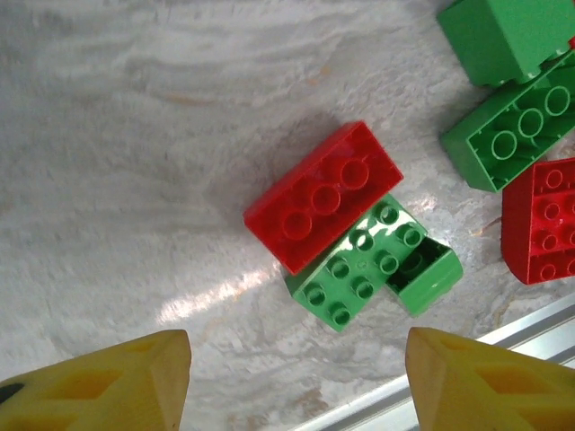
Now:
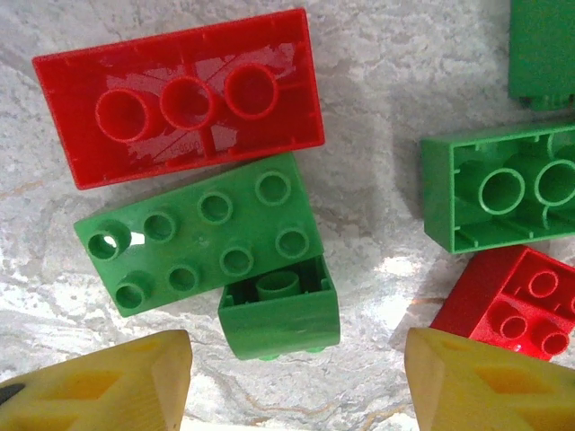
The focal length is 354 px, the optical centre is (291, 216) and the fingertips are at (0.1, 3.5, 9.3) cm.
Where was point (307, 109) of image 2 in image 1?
[387, 165]
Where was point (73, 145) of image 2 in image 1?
[280, 254]
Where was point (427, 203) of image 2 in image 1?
[462, 170]
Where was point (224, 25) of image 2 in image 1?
[331, 151]
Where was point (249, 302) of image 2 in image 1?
[408, 284]
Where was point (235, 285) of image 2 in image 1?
[391, 278]
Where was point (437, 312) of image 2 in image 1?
[501, 227]
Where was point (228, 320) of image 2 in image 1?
[405, 298]
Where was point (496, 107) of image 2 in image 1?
[470, 95]
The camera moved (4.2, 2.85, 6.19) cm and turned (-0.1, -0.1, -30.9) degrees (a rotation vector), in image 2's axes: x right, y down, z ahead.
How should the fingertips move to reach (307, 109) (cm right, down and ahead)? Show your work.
Match in image 1: (387, 165)
Lens distortion: small
Without the rotation = (387, 165) rotated by (0.1, 0.1, 30.9) degrees = (400, 221)
Disparity in y = 221 - 109 = 112 px
Pixels from centre = 221 - 216 = 5 px
Depth = (focal length * move down - pixels from centre * move ahead) / disparity = (354 * 2.85 - 5 * 6.19) / 112 = (1008.9 - 30.95) / 112 = 977.95 / 112 = 8.7 cm
Right of the camera = (x - centre x) * depth / focal length = (307 - 291) * 8.7 / 354 = 0.4 cm
Down from the camera = (y - centre y) * depth / focal length = (109 - 216) * 8.7 / 354 = -2.6 cm
Offset = (right, down, depth) - fingertips = (0.4, -2.6, 8.7) - (0.1, 3.5, 9.3) = (0.3, -6.1, -0.6) cm
Between the fingers? no
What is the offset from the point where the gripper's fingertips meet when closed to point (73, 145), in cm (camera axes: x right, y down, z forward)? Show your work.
Match in image 1: (280, 254)
Lens distortion: small
Without the rotation = (280, 254) rotated by (0.1, 0.1, 30.9) degrees = (263, 243)
Disparity in x = 263 - 73 = 190 px
Pixels from centre = 263 - 291 = -28 px
Depth = (focal length * move right - pixels from centre * move ahead) / disparity = (354 * 4.2 - (-28) * 6.19) / 190 = (1486.8 - (-173.32)) / 190 = 1660.12 / 190 = 8.7 cm
Right of the camera = (x - centre x) * depth / focal length = (73 - 291) * 8.7 / 354 = -5.4 cm
Down from the camera = (y - centre y) * depth / focal length = (145 - 216) * 8.7 / 354 = -1.7 cm
Offset = (right, down, depth) - fingertips = (-5.4, -1.7, 8.7) - (0.1, 3.5, 9.3) = (-5.5, -5.2, -0.6) cm
Between the fingers? no
